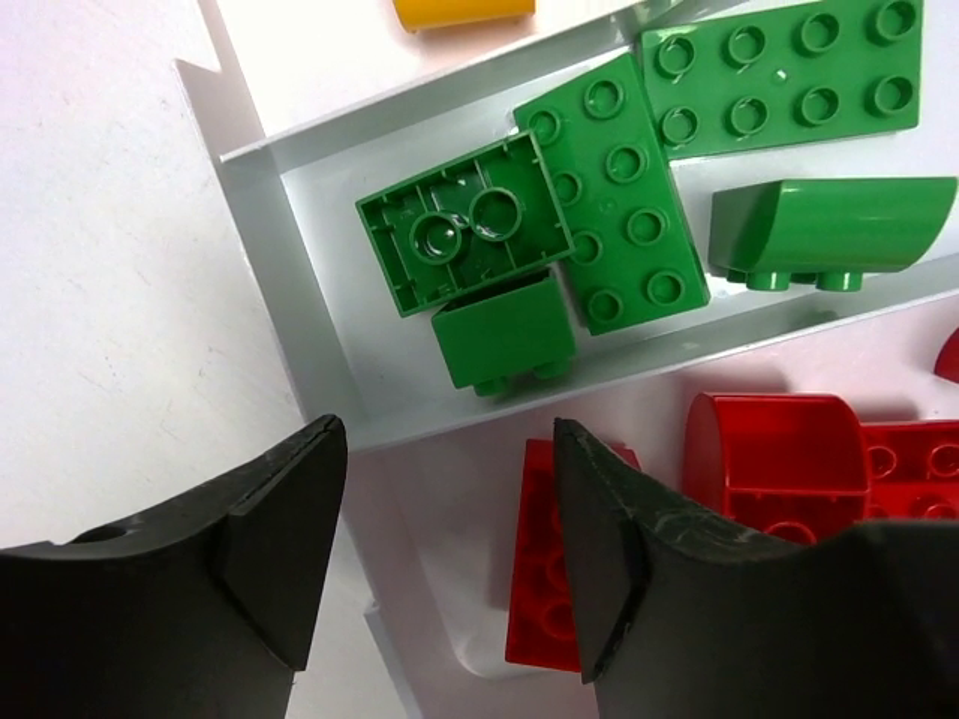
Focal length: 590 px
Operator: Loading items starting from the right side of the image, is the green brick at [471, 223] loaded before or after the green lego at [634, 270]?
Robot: After.
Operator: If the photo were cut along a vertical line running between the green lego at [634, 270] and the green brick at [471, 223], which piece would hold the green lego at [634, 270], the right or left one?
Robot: Right.
